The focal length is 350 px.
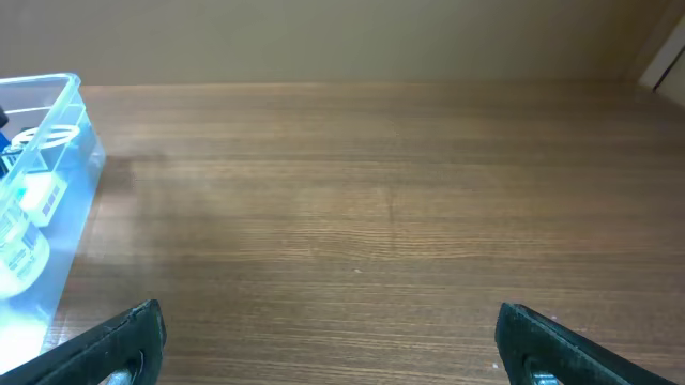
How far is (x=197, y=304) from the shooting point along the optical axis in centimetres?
27.0

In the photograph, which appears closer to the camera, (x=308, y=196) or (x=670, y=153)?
(x=308, y=196)

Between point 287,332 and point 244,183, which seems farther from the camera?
point 244,183

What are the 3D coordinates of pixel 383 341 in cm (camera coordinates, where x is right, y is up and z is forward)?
(3.2, -10.8, 24.7)

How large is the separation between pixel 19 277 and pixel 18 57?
526 mm

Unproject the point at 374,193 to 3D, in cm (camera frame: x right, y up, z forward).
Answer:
(3.7, -0.2, 37.1)

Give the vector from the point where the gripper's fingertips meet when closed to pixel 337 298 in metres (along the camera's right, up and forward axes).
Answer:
(-0.001, -0.050, 0.179)

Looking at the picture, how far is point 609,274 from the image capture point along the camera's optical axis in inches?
11.47

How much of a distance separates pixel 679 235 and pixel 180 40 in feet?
2.226

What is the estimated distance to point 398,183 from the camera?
1.261ft

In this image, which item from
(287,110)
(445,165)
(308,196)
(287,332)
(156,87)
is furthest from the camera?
(156,87)

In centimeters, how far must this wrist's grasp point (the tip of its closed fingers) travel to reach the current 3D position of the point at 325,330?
17.3

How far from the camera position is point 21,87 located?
1.174 ft

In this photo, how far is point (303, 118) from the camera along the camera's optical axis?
496 millimetres

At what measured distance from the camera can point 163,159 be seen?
0.419 m

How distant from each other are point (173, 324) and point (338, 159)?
245 millimetres

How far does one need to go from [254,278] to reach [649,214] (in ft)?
1.285

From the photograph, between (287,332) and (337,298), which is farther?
(337,298)

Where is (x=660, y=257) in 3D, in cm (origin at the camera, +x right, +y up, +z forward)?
(28.6, -5.9, 30.6)

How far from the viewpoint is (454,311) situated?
0.265 metres

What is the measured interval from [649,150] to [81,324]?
63.1 centimetres

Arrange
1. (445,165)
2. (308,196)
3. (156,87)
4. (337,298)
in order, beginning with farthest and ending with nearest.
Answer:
(156,87) > (445,165) > (308,196) > (337,298)

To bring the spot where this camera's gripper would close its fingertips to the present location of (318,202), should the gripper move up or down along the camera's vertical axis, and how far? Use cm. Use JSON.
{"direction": "up", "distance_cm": 2.3}

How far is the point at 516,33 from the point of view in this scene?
553mm

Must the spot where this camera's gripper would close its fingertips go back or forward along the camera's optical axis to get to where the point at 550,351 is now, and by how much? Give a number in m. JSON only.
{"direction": "back", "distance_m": 0.022}

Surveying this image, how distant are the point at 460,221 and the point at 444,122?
198mm

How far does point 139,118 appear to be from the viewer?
19.65 inches
